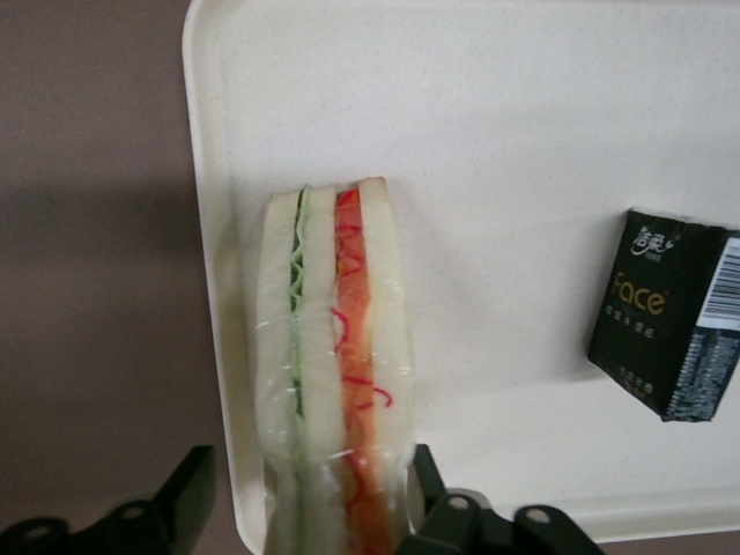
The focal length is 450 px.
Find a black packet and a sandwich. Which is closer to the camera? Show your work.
Black packet: at (671, 313), depth: about 16.4 cm
Sandwich: at (335, 369), depth: about 12.4 cm
Comparison: 12.4 < 16.4
Answer: sandwich
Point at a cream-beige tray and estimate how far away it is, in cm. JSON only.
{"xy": [498, 152], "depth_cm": 18.7}
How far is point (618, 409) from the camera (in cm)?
23.0
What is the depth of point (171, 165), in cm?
17.7
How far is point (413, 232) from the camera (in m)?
0.193
